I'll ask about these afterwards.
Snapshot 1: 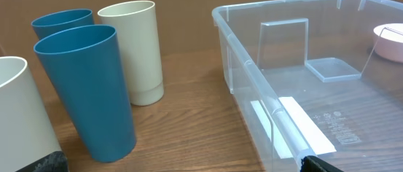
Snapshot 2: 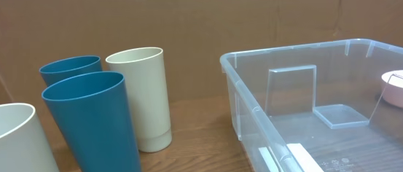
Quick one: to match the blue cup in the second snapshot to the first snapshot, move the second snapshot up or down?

up

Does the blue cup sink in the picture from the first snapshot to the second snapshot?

yes

